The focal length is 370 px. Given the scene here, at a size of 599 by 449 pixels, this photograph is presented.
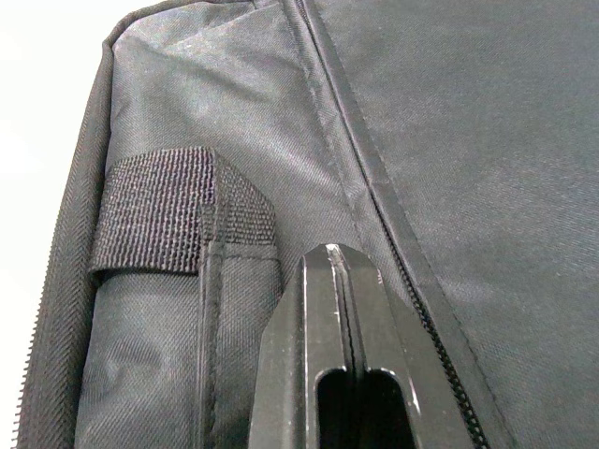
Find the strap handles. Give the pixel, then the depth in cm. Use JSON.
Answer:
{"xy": [178, 220], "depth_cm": 9.9}

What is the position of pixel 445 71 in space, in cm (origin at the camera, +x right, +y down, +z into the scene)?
(5.6, -5.7, 13.7)

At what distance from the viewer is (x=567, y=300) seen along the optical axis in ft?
0.29

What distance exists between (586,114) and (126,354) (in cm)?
15.7

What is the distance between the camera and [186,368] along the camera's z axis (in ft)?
0.26

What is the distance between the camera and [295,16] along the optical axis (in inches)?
6.19

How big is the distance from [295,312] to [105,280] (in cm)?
6.0

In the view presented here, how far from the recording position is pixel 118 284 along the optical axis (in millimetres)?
96

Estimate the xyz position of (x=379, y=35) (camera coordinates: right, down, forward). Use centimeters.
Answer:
(3.4, -7.7, 14.9)

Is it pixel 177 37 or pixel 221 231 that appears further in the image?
pixel 177 37

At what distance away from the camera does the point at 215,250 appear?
0.09 meters

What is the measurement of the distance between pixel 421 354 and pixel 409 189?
0.201ft

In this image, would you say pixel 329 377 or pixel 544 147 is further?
pixel 544 147

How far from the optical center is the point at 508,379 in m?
0.08

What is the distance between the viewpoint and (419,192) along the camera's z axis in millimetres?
110

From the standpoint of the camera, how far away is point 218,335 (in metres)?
0.08

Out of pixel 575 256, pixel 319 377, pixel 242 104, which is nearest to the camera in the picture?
pixel 319 377

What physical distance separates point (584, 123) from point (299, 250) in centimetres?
10.4
